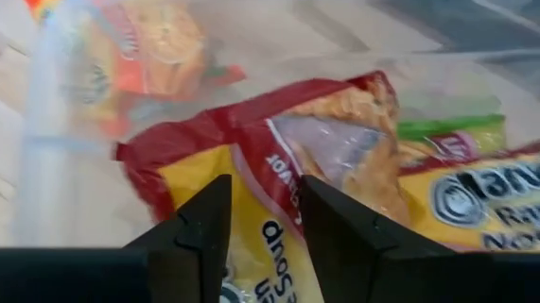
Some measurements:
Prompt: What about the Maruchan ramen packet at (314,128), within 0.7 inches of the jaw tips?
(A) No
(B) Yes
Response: A

